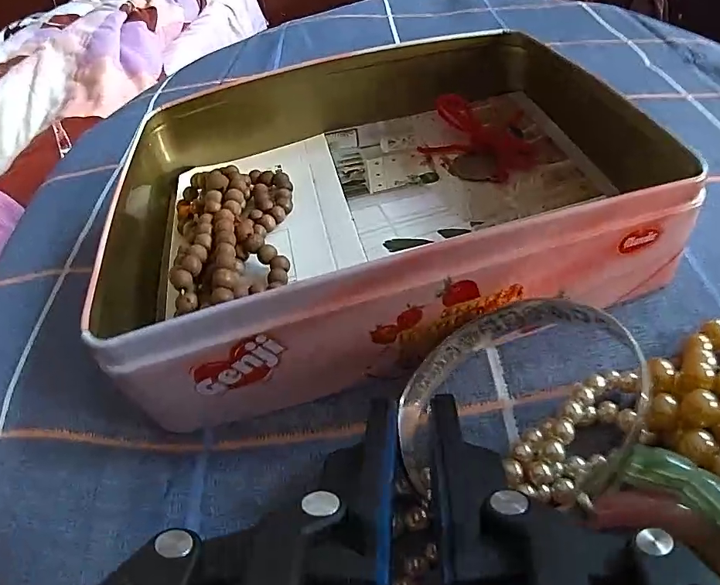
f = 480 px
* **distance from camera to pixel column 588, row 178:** 19.0 cm
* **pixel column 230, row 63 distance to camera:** 33.1 cm
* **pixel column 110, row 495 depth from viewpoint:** 12.1 cm
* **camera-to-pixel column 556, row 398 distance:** 13.0 cm
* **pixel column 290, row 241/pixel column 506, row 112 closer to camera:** pixel column 290, row 241
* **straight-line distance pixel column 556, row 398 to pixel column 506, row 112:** 16.6 cm
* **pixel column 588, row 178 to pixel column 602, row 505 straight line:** 14.8 cm
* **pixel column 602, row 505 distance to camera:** 9.3 cm
